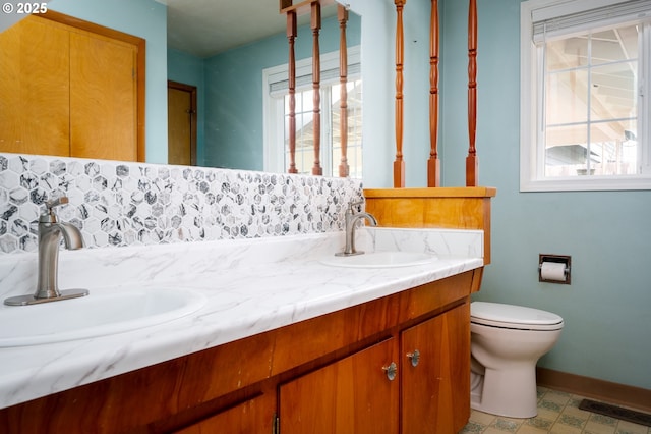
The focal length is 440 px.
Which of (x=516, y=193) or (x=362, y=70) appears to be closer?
(x=362, y=70)

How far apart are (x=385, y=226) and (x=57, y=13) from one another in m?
1.46

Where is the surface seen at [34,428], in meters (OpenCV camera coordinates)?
(-0.37, 0.27, 0.55)

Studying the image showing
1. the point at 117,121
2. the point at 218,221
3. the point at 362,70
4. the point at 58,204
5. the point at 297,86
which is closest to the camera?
the point at 58,204

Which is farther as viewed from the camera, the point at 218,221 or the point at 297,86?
the point at 297,86

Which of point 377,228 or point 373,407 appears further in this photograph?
point 377,228

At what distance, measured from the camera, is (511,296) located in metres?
2.63

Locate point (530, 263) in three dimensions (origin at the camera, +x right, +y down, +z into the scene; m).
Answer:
(1.21, 0.27, 2.57)

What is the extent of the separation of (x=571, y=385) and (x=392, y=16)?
228cm

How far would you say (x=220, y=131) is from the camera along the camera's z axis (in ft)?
4.83

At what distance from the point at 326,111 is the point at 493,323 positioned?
1279 mm

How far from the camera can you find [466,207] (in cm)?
183

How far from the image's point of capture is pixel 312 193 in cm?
182

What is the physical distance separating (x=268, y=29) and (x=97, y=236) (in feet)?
3.22

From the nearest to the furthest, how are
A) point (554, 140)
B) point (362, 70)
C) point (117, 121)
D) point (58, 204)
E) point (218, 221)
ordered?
point (58, 204), point (117, 121), point (218, 221), point (362, 70), point (554, 140)

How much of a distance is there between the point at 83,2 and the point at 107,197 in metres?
0.49

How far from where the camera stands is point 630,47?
94.0 inches

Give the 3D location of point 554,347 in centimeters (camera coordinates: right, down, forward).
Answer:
(131, 74, 249)

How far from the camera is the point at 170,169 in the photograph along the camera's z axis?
1.29m

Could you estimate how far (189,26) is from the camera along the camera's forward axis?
1.37m

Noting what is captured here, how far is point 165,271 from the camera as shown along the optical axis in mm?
1225

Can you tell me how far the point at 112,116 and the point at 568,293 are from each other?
2.42 m

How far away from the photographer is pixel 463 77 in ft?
9.29
